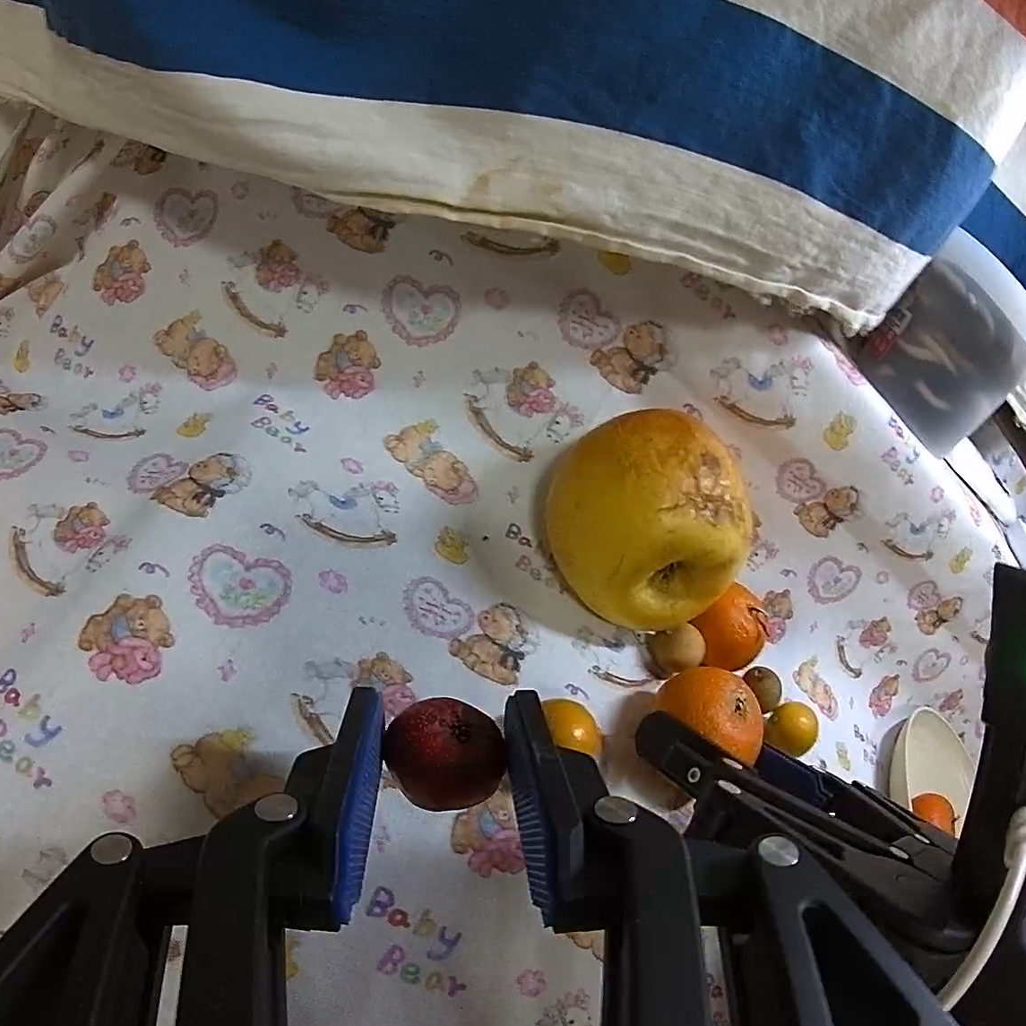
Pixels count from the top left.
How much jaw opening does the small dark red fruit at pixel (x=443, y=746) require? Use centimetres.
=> About 2.4 cm across.
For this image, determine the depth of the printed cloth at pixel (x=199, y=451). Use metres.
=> 0.217 m.
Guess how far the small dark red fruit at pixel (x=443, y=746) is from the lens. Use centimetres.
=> Looks like 10.9 cm.
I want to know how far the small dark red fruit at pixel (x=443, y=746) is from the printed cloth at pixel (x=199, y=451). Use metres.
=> The distance is about 0.171 m.
